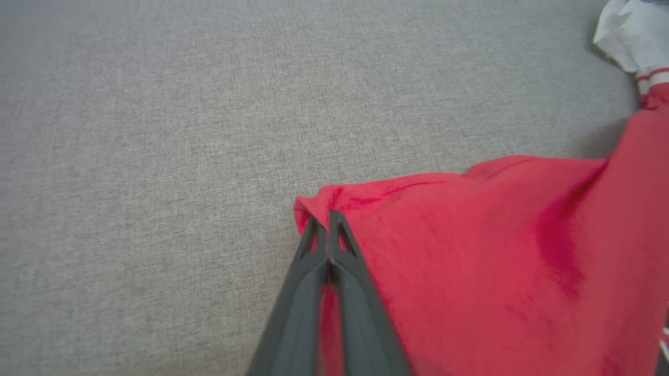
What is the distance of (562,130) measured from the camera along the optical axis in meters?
0.15

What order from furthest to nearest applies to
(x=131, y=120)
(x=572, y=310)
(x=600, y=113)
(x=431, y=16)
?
(x=431, y=16) → (x=600, y=113) → (x=131, y=120) → (x=572, y=310)

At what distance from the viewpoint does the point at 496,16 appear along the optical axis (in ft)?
0.64

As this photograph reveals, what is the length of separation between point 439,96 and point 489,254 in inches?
3.76

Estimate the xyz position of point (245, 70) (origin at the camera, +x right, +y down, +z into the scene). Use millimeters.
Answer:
(-54, -78, 154)

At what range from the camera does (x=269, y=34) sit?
17.0cm

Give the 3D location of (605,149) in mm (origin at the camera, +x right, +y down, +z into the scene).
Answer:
(161, -30, 146)

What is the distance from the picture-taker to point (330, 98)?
0.487 feet

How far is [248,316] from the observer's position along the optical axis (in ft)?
0.34

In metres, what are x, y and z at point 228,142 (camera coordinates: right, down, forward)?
(-0.055, -0.029, 0.133)

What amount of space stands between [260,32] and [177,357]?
189 mm

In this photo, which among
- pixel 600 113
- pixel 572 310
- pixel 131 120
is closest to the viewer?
pixel 572 310

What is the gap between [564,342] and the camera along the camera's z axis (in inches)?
4.02

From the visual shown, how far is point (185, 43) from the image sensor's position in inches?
6.40

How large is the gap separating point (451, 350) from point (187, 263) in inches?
4.44

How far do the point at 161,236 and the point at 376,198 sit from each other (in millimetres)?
98

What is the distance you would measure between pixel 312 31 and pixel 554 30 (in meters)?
0.19

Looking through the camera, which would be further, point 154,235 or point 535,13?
point 535,13

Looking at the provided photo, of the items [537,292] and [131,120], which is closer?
[537,292]

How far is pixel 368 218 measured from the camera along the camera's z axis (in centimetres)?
11.7

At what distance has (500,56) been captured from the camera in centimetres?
17.3

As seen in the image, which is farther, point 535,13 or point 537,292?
point 535,13

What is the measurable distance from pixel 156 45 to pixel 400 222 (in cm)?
18.8
